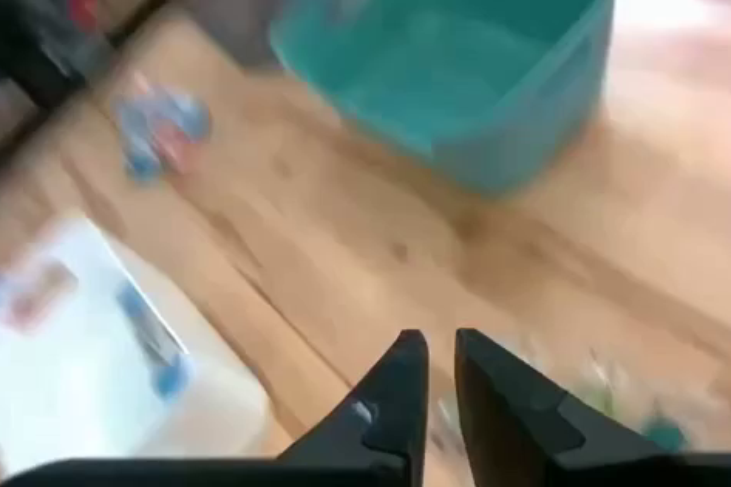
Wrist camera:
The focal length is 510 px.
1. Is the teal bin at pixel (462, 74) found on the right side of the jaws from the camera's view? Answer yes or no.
Yes
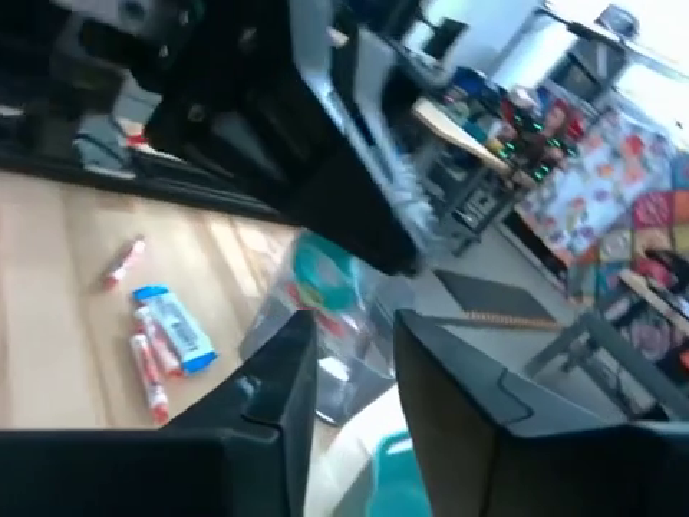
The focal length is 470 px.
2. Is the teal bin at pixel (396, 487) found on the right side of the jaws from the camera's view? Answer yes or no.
Yes
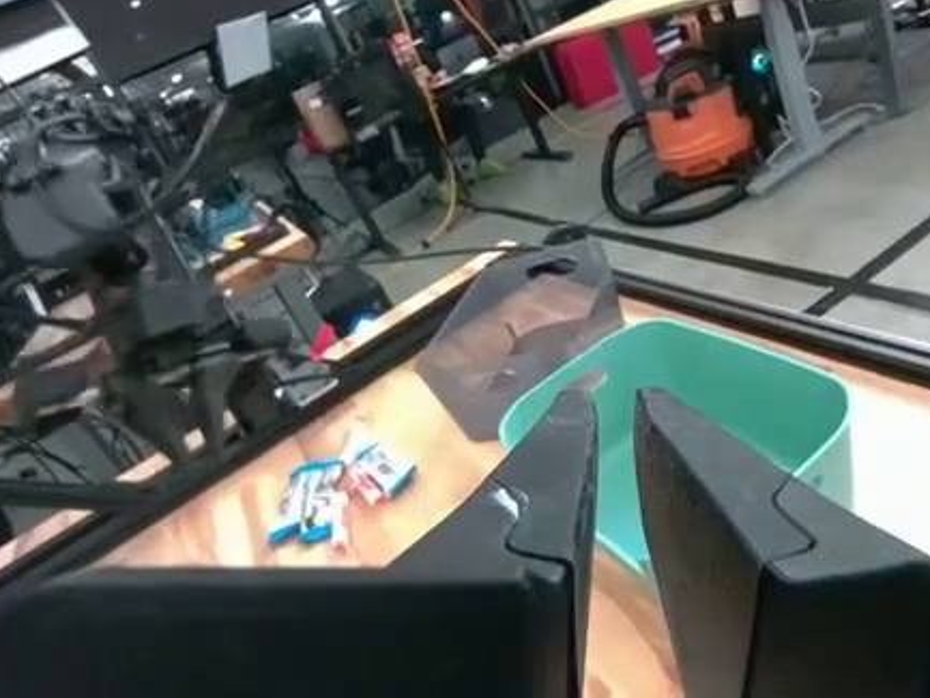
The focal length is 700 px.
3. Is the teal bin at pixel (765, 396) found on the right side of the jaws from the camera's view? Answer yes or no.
Yes
